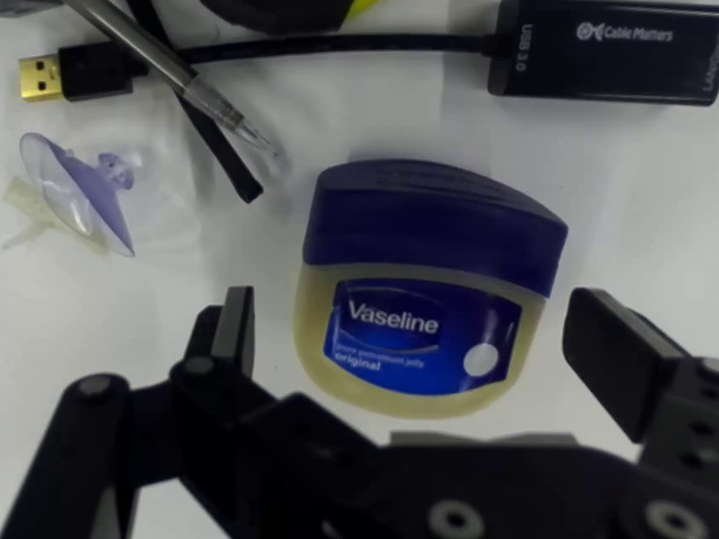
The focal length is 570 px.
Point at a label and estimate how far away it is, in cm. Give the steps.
Position in the image: (420, 335)
Endpoints: (330, 318), (510, 355)
Span in pixels = sqrt((510 - 330)**2 + (355 - 318)**2) = 184 px
True span ~ 5.1 cm
Depth = focal length * true span / span in pixels = 570 * 5.1 / 184 = 15.8 cm
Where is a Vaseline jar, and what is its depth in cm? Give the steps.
Position in the image: (434, 247)
Endpoints: (304, 261), (538, 320)
Span in pixels = sqrt((538 - 304)**2 + (320 - 261)**2) = 241 px
True span ~ 6.6 cm
Depth = focal length * true span / span in pixels = 570 * 6.6 / 241 = 15.6 cm
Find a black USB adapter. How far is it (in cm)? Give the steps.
Position in the image: (598, 50)
Endpoints: (611, 100), (616, 0)
Span in pixels = sqrt((616 - 611)**2 + (100 - 0)**2) = 100 px
True span ~ 2.6 cm
Depth = focal length * true span / span in pixels = 570 * 2.6 / 100 = 14.8 cm
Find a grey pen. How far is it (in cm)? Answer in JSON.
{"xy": [166, 59], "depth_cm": 15.7}
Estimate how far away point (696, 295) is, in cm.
19.8
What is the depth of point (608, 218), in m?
0.189
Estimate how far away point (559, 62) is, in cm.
15.9
